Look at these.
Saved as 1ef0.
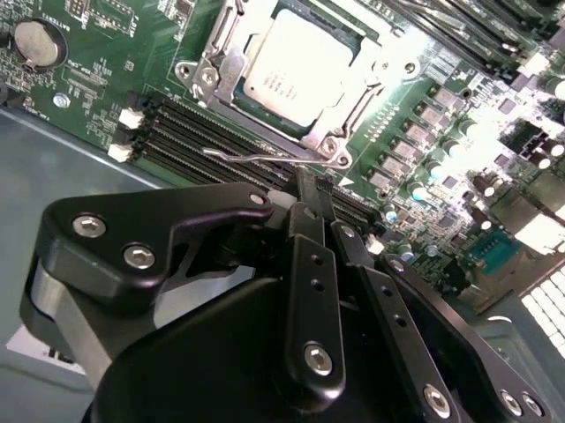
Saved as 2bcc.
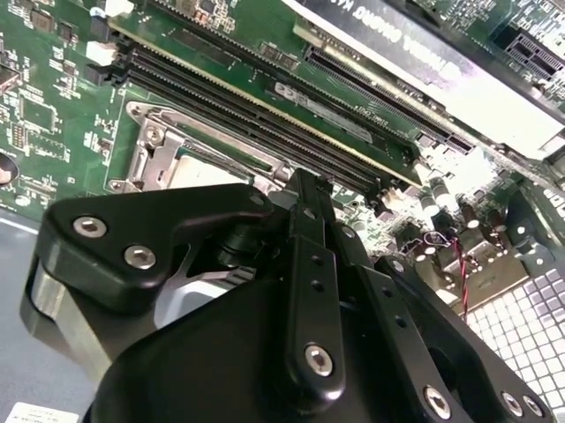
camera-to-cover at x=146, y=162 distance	185 millimeters.
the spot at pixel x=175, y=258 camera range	94 millimeters.
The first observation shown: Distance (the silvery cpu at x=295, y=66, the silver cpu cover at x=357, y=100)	34 millimeters.
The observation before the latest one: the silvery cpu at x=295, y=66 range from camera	161 millimeters.
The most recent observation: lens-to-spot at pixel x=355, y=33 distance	75 millimeters.
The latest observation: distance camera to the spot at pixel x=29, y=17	145 millimeters.
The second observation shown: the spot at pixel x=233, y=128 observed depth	168 millimeters.
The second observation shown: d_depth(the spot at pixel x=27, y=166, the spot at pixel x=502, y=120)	115 millimeters.
